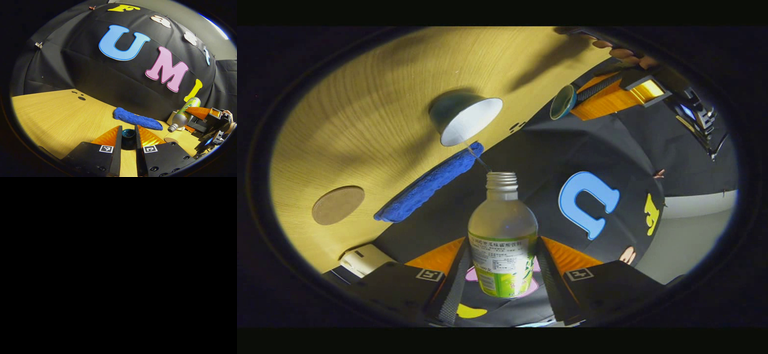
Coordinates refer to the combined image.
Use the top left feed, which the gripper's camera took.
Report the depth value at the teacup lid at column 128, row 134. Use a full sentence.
Measured from the camera, the teacup lid at column 128, row 134 is 10.8 cm away.
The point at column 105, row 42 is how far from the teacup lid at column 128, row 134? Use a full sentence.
The distance of the teacup lid at column 128, row 134 from the point at column 105, row 42 is about 58.6 cm.
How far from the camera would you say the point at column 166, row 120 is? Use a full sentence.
In this image, the depth of the point at column 166, row 120 is roughly 59.8 cm.
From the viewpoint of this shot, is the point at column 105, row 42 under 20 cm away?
no
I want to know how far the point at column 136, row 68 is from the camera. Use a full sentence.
The point at column 136, row 68 lies at roughly 51.4 cm from the camera.
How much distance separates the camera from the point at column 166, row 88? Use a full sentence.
The distance between the lens and the point at column 166, row 88 is 53.5 cm.
